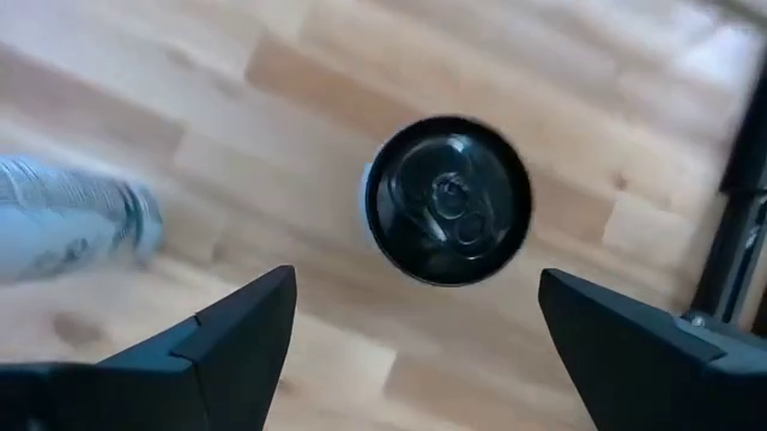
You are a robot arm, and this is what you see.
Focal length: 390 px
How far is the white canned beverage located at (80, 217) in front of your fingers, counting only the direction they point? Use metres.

0.071 m

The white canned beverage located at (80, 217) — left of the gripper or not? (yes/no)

yes

